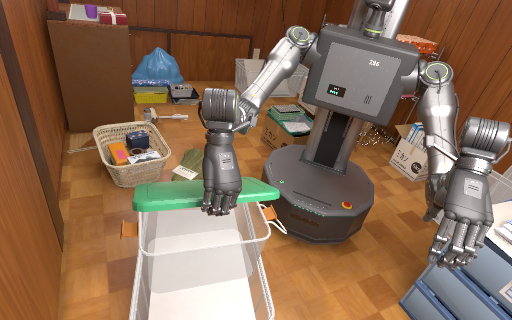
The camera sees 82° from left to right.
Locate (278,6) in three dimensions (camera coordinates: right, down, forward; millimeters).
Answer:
(224, -1531, 2935)

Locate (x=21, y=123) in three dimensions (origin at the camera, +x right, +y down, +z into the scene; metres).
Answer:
(-0.688, -0.107, 0.863)

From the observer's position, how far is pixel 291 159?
63.17 inches

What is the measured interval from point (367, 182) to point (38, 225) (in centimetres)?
141.3

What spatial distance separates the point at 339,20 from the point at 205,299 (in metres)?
2.969

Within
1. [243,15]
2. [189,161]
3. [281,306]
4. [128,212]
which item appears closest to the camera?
[281,306]

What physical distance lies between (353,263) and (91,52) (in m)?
1.818

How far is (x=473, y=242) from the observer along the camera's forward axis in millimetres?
577

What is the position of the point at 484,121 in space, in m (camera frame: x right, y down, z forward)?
(0.481, -0.081, 0.619)

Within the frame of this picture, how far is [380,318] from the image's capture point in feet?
3.968

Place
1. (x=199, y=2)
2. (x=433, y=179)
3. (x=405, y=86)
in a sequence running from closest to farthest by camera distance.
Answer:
(x=433, y=179), (x=405, y=86), (x=199, y=2)

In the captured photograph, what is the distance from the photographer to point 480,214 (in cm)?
57.8

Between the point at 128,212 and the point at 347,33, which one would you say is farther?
the point at 128,212

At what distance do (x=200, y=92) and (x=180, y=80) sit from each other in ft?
0.684

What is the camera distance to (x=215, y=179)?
2.143 ft

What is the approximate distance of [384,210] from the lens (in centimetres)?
179.5

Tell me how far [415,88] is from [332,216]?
24.35 inches

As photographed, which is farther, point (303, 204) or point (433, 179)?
point (303, 204)

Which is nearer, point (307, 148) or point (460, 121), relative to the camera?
point (307, 148)

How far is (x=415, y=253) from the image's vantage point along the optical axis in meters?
1.544

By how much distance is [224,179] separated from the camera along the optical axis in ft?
2.155

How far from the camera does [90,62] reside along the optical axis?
5.610 ft

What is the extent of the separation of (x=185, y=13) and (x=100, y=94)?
48.89 inches
